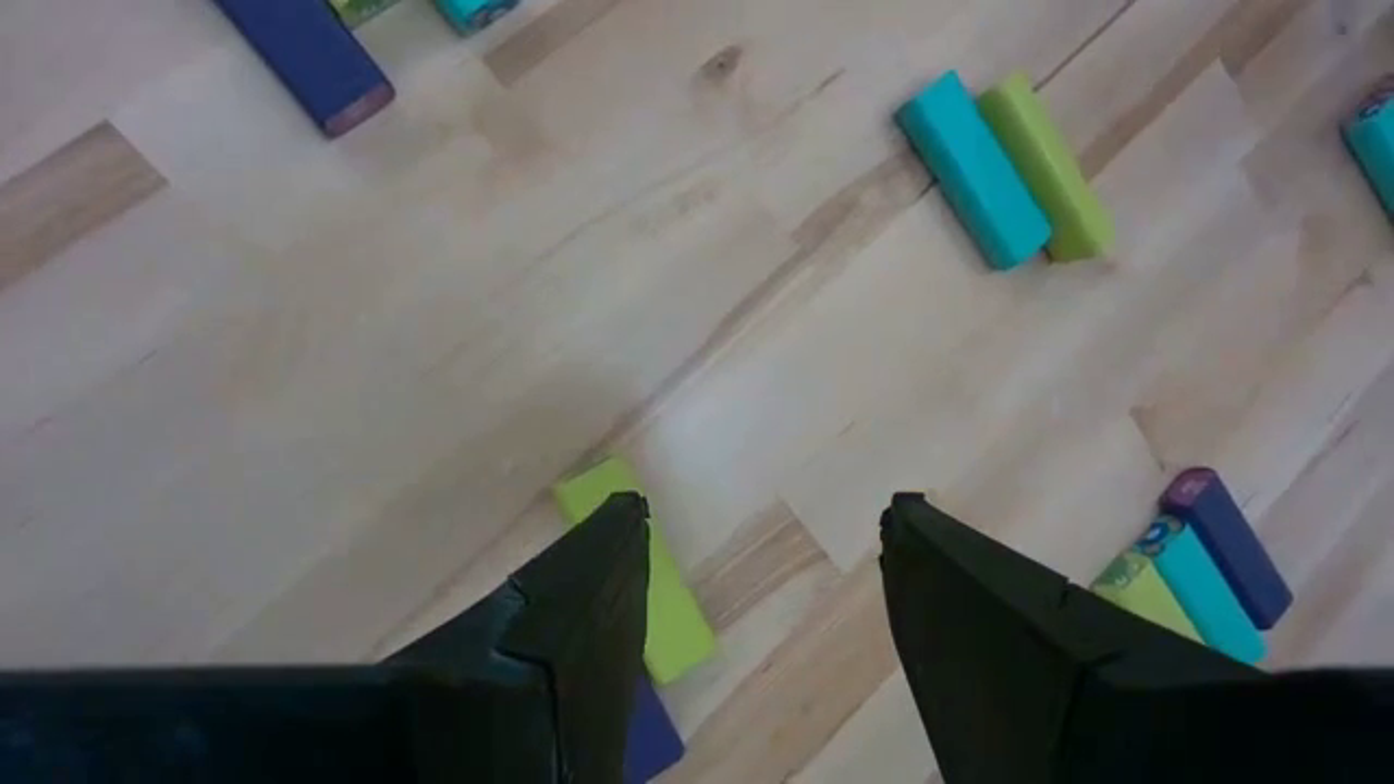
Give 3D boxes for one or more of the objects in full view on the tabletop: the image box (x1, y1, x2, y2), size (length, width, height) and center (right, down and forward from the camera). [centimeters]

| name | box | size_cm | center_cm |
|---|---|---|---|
| turquoise block | [895, 72, 1052, 270] | [7.3, 2.7, 1.6] | [10.4, -8.2, 26.9] |
| lime green block | [978, 74, 1115, 261] | [7.4, 2.0, 2.4] | [13.1, -8.3, 27.3] |

